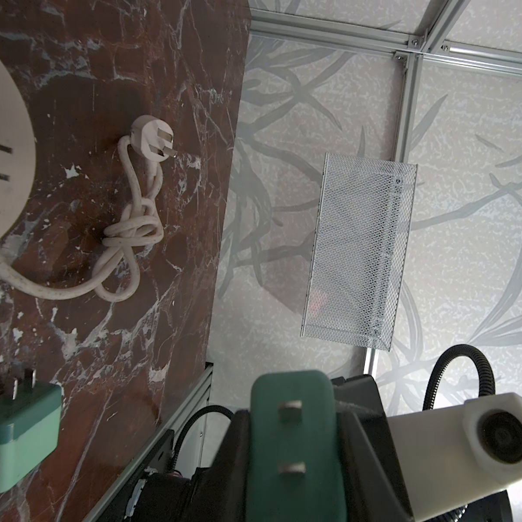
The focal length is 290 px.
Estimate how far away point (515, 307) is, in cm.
68.4
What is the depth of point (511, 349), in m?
0.688
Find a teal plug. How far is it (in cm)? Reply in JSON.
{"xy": [15, 425], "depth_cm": 17.5}
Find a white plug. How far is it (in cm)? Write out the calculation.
Pixel: (152, 135)
Edge pixels: (130, 140), (173, 136)
Apparent size = √((173 - 130)² + (140 - 136)²) = 43 px
Actual size ≈ 3.8 cm
Distance from the camera = focal length × actual size / apparent size = 290 × 3.8 / 43 = 25.6 cm
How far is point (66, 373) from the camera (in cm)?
24.3
